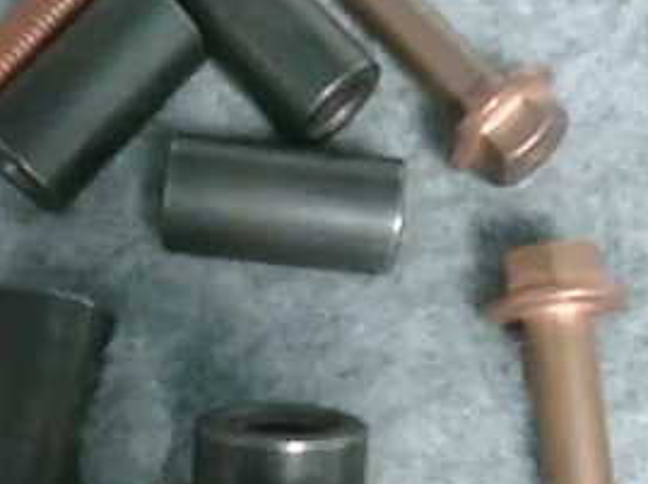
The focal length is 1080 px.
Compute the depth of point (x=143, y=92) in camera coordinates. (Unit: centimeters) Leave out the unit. 16.2
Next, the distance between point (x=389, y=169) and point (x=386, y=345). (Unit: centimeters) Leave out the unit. 2.6
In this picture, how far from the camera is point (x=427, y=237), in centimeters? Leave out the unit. 16.8
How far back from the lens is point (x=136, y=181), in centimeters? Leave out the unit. 16.8
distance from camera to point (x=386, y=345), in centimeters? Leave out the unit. 16.1
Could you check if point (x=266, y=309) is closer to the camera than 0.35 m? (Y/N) Y
